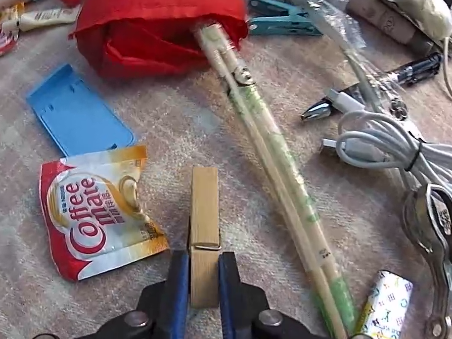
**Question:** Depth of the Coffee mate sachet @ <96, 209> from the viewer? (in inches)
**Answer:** 5.2 inches.

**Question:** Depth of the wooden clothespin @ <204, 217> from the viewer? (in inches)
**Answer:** 4.6 inches.

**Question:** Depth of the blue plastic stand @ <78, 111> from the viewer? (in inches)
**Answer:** 6.3 inches.

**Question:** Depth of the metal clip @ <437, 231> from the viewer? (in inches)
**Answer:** 4.3 inches.

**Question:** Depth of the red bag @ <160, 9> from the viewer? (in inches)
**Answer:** 5.6 inches.

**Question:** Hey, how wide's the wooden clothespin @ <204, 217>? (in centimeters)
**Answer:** 1.2 centimeters.

